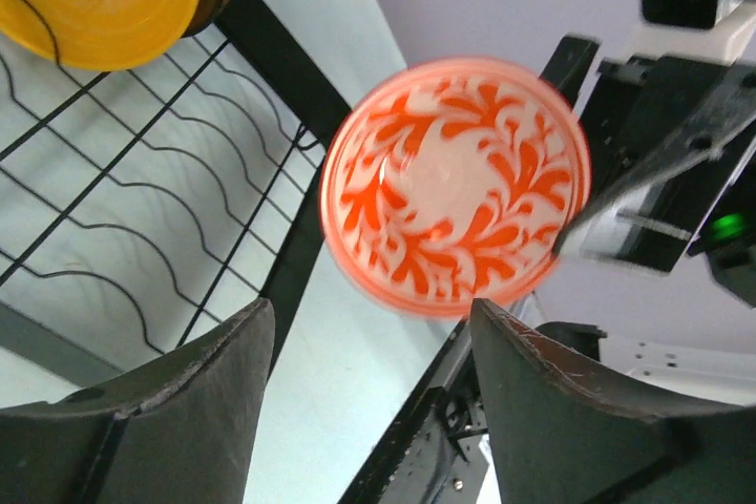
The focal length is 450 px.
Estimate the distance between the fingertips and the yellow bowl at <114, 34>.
about 235 millimeters
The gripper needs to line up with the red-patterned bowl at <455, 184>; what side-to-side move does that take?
38 millimeters right
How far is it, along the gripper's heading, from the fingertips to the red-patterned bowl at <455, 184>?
about 76 millimeters
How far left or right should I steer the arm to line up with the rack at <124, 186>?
148 millimeters left
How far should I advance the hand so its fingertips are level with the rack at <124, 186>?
about 118 millimeters
